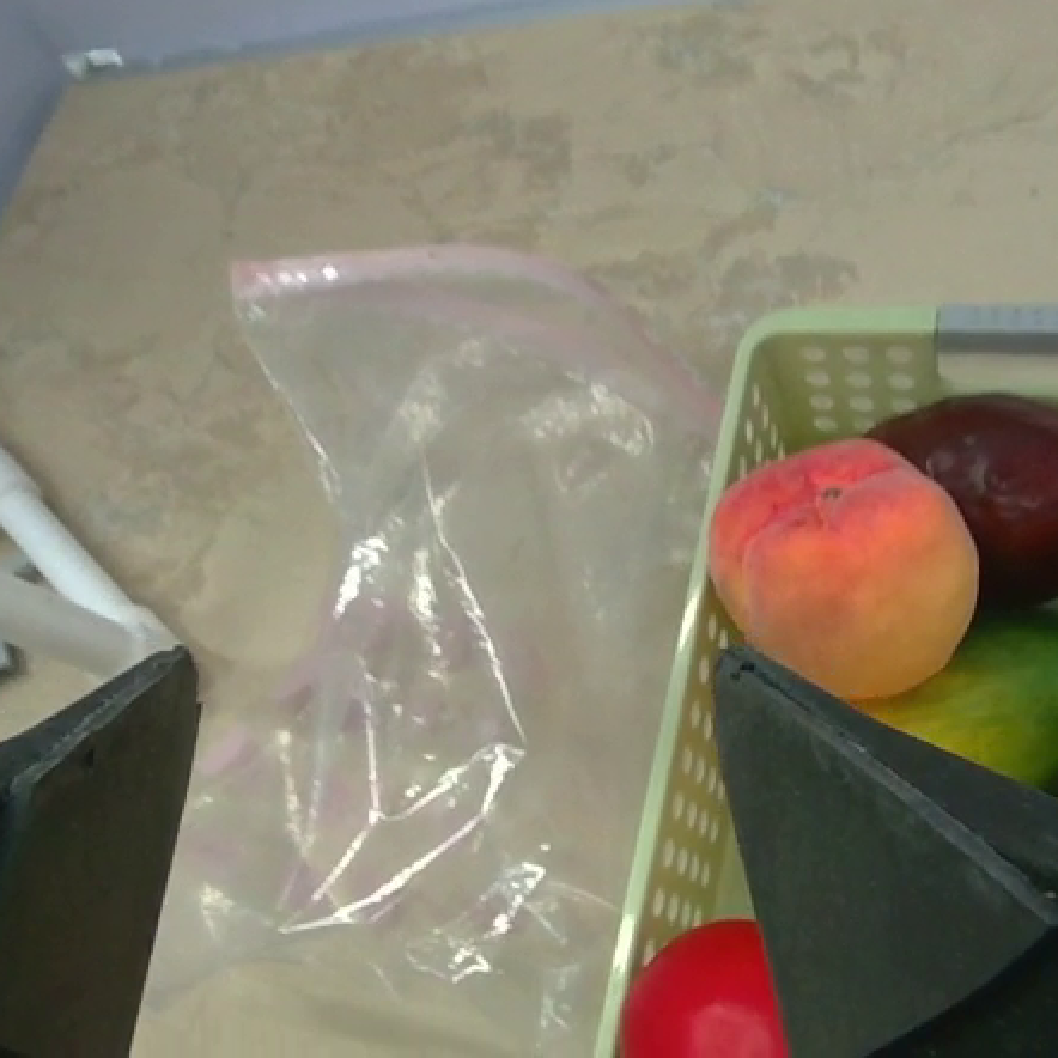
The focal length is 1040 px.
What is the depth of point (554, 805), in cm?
41.3
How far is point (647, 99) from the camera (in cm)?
55.5
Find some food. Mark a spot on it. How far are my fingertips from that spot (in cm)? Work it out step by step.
Where the fingertips would meet: at (453, 682), depth ≈ 14.8 cm
Food: at (838, 537), depth ≈ 29.3 cm
Forward = object depth − fingertip depth = 29.3 − 14.8 = 14.5 cm
Right of the fingertips ≈ 10.7 cm
Down from the fingertips ≈ -1.5 cm
Distance = √(forward² + right² + down²) = √(14.5² + 10.7² + (-1.5)²) = 18.1 cm
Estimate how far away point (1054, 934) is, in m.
0.063
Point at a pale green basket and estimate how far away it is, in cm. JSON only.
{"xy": [838, 365], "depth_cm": 37.6}
